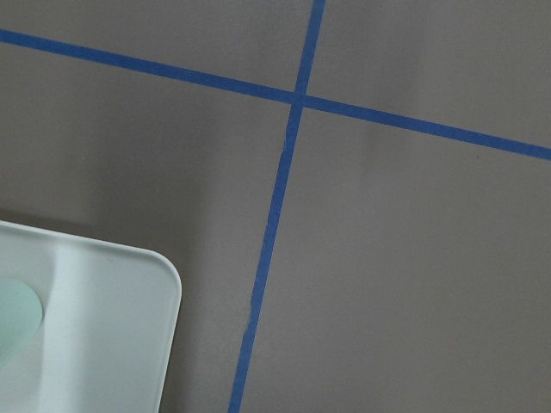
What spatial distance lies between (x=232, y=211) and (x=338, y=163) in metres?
0.10

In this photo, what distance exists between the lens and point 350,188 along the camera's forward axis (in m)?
0.34

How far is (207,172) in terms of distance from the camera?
336 mm

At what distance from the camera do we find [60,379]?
0.34 meters

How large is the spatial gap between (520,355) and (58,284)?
41.3 cm

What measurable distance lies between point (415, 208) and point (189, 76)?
0.730ft

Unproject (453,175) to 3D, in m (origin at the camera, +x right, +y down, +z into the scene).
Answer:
(0.154, -0.025, 0.345)

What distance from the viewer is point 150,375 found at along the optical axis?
13.51 inches

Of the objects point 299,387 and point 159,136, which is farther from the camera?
point 299,387

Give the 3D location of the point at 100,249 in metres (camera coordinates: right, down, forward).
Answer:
(-0.146, 0.037, 0.332)

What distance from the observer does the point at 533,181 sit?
34.8 centimetres

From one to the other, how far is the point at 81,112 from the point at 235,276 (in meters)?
0.19

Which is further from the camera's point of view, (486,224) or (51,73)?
(486,224)

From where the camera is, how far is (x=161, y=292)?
33.7 cm

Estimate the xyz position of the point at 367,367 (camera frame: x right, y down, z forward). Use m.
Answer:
(0.082, 0.146, 0.356)

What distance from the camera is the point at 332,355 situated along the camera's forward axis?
1.159 feet

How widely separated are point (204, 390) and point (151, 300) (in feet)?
0.31

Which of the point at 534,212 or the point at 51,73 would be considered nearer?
the point at 51,73

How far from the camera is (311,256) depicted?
0.35 m

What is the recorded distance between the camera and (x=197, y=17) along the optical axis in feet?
1.07

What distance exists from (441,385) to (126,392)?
280 mm
